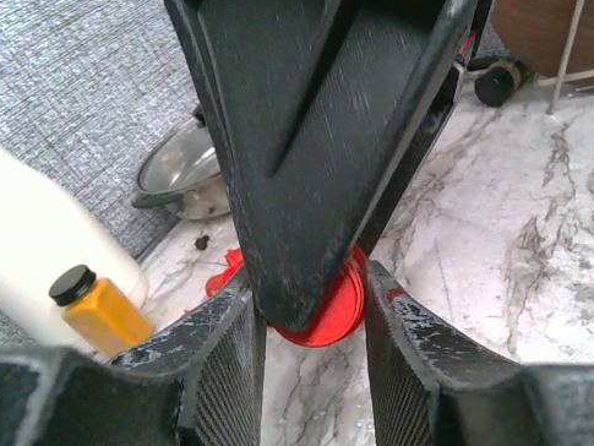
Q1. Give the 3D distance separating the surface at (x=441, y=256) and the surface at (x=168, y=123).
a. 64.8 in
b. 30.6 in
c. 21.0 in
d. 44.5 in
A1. c.

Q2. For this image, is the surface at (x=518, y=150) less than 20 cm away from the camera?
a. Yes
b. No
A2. b.

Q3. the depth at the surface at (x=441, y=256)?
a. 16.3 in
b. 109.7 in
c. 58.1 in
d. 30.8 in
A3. a.

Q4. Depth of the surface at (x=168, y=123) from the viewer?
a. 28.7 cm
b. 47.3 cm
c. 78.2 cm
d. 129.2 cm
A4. c.

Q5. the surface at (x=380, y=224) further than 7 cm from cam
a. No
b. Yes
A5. b.

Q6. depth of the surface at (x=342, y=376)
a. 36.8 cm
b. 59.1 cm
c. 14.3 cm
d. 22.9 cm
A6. a.

